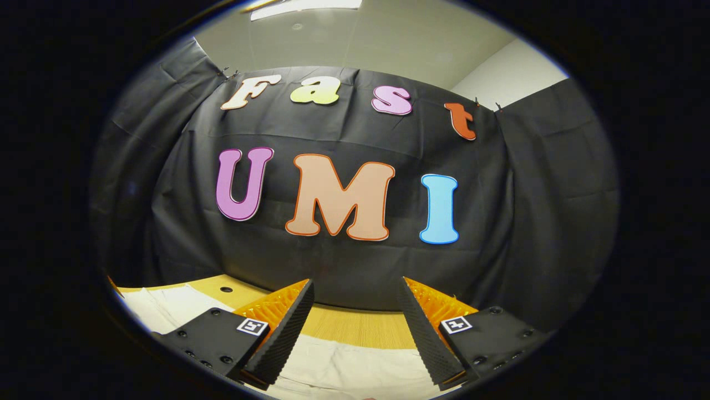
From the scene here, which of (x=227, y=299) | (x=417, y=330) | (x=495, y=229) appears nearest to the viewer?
(x=417, y=330)

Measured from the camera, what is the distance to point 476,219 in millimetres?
633

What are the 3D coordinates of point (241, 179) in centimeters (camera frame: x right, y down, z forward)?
(-45.0, -11.2, 59.3)

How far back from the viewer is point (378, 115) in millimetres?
683

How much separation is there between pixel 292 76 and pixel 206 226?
969 mm

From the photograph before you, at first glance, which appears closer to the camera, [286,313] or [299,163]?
[286,313]

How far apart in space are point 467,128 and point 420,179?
1.664 feet

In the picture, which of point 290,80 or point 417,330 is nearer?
point 417,330

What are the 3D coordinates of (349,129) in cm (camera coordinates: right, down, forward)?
(-2.5, -33.8, 65.8)

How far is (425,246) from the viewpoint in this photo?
60.0 cm

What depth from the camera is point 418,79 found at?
6.125 feet

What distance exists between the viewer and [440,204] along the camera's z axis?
2.070 feet

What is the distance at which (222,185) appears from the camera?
1.851ft

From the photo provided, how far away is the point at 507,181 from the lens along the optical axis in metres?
0.704

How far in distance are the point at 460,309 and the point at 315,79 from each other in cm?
104.6

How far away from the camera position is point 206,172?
0.551 metres

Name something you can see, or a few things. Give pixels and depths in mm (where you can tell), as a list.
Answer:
- table (360, 333): 420 mm
- pale trousers (344, 369)

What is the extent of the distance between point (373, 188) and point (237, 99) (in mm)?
926
